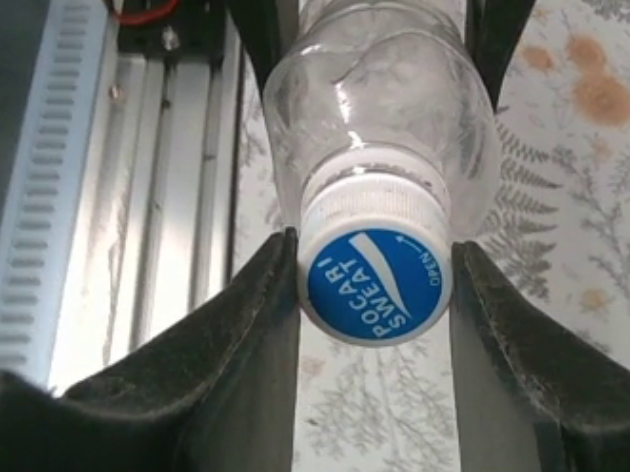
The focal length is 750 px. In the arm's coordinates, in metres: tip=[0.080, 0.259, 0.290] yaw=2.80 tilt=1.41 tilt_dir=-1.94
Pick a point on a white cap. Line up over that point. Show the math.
White cap: at (374, 255)
Going straight down, the gripper lands at: (379, 255)
Gap right in the picture ~ -0.002 m
Gap up in the picture ~ -0.006 m
Picture right, in the arm's axes = (cos(yaw), sin(yaw)) = (cos(2.80), sin(2.80)) = (-0.942, 0.335)
Picture up, in the arm's axes = (-sin(yaw), cos(yaw)) = (-0.335, -0.942)
Move = gap right * picture right + gap up * picture up = -0.002 * (-0.942, 0.335) + (-0.006) * (-0.335, -0.942) = (0.004, 0.005) m
Target = tip + move = (0.080, 0.259) + (0.004, 0.005) = (0.084, 0.264) m
Length of the move = sqrt(0.004**2 + 0.005**2) = 0.006 m
Lined up already (within 0.02 m)? 0.006 < 0.02, so yes
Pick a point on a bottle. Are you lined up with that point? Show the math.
Bottle: at (381, 132)
Going straight down, the gripper lands at: (379, 255)
Gap right in the picture ~ 0.000 m
Gap up in the picture ~ 0.029 m
Picture right, in the arm's axes = (cos(yaw), sin(yaw)) = (cos(2.80), sin(2.80)) = (-0.942, 0.335)
Picture up, in the arm's axes = (-sin(yaw), cos(yaw)) = (-0.335, -0.942)
Move = gap right * picture right + gap up * picture up = 0.000 * (-0.942, 0.335) + 0.029 * (-0.335, -0.942) = (-0.010, -0.027) m
Target = tip + move = (0.080, 0.259) + (-0.010, -0.027) = (0.070, 0.232) m
Length of the move = sqrt((-0.010)**2 + (-0.027)**2) = 0.029 m
Lined up (within 0.02 m)? 0.029 >= 0.02, so no
